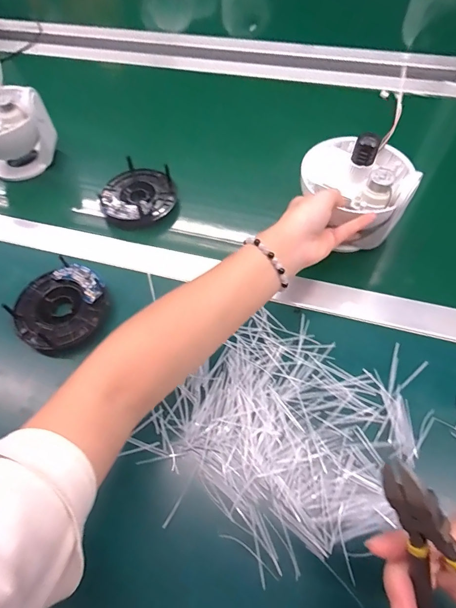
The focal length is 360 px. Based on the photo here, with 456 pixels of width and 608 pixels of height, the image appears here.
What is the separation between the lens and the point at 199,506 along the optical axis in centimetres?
29.7

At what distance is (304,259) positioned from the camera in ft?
1.117

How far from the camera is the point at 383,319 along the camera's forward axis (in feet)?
1.331

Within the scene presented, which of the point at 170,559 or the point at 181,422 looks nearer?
the point at 170,559

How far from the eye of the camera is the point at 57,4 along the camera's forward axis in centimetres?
138.3

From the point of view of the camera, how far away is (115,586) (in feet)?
0.883

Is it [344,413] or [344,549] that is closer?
[344,549]

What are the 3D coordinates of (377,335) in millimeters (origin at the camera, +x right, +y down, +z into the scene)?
(153, 34, 379)

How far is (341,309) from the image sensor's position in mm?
426

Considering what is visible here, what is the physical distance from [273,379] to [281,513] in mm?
116

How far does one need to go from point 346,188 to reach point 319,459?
27.4cm

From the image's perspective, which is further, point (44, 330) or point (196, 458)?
point (44, 330)

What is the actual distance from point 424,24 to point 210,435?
1061 mm

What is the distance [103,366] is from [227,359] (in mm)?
147

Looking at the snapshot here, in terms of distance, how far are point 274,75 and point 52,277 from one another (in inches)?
24.59

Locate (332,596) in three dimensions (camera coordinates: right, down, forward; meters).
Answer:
(0.077, 0.220, 0.263)

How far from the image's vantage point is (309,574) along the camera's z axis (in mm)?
271

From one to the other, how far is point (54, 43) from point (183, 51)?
27.5cm

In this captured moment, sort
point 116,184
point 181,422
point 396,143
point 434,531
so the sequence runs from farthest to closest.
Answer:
1. point 396,143
2. point 116,184
3. point 181,422
4. point 434,531

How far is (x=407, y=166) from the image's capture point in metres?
0.411

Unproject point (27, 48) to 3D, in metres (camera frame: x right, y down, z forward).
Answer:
(-0.414, -0.522, 0.767)

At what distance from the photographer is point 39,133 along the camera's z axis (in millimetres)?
510

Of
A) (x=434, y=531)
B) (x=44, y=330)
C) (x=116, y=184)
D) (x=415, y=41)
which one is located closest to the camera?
(x=434, y=531)
